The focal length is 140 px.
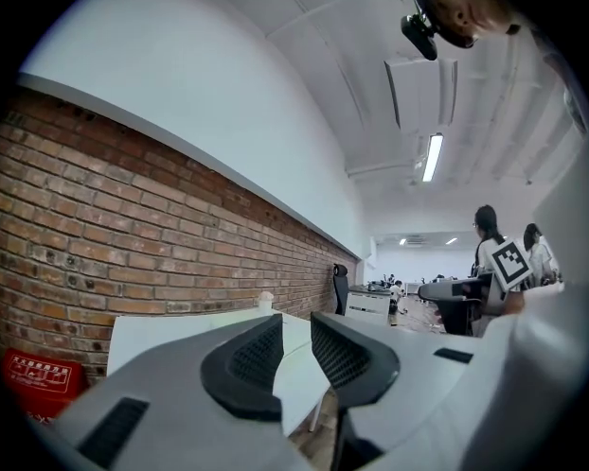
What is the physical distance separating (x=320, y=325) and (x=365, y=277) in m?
3.717

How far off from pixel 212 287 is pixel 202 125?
0.724 m

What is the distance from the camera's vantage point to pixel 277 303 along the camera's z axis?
0.983 metres

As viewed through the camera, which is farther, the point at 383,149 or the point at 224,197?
the point at 383,149

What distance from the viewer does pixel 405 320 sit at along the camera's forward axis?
8.276 feet

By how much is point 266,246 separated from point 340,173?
167.4cm

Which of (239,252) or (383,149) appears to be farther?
(383,149)

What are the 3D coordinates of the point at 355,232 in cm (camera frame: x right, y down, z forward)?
(115.8, -6.6, 259.1)

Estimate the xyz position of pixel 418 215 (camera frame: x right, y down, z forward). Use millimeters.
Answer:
(2909, -498, 2745)

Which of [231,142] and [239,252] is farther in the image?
[239,252]

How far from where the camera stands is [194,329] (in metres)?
0.409

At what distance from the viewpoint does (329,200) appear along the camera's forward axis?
4.948 feet

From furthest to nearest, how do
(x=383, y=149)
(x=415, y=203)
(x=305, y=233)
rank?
(x=415, y=203) → (x=383, y=149) → (x=305, y=233)

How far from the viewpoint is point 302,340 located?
1.611 ft

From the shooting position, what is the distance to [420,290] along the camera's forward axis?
7.62 inches

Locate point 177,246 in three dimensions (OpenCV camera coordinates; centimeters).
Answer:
(-48.5, 4.3, 49.6)

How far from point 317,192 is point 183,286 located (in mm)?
1208

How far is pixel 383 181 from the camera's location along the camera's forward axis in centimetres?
290.8

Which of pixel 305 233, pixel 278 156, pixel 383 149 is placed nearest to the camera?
pixel 278 156

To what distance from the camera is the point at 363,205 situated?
359.5cm

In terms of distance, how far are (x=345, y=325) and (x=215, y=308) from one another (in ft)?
2.428

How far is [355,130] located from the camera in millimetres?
1788

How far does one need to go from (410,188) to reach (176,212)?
424.9 cm
